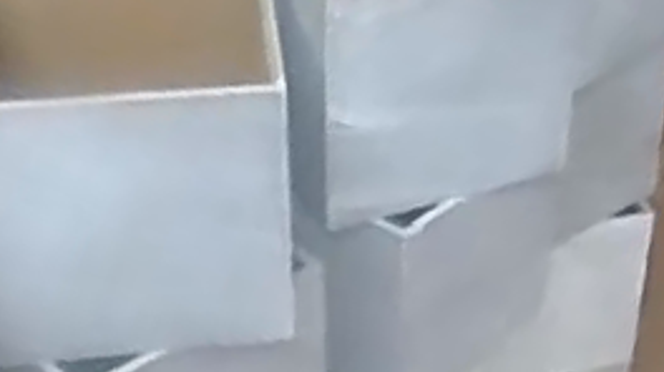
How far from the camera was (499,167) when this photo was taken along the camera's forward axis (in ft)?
1.887

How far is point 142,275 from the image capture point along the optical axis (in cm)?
48.2

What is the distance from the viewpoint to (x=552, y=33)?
1.789ft

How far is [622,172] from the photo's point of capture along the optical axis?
0.722m

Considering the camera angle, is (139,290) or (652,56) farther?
(652,56)

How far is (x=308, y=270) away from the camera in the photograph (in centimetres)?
55.5

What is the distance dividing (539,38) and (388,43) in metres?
0.062

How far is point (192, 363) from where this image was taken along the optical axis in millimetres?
518

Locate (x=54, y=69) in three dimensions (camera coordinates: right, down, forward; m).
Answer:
(-0.105, -0.044, 0.538)

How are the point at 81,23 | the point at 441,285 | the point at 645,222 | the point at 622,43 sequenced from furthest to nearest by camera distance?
the point at 645,222
the point at 622,43
the point at 441,285
the point at 81,23

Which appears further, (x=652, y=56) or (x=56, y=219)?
(x=652, y=56)

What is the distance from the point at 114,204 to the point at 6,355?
0.074 meters

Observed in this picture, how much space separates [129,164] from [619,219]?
1.206 ft

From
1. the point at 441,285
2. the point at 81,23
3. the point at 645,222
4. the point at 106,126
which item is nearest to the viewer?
the point at 106,126

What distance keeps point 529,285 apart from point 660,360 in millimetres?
348

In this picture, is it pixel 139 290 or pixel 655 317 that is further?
pixel 655 317

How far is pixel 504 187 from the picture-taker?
0.584 metres

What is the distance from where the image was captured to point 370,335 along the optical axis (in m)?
0.585

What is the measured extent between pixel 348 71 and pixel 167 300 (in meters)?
0.110

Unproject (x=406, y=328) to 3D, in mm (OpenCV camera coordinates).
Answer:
(32, 60, 595)

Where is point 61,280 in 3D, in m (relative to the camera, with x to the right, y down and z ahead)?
(-0.091, 0.032, 0.479)

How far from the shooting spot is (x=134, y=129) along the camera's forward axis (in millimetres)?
455

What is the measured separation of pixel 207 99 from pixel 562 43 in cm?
16.6
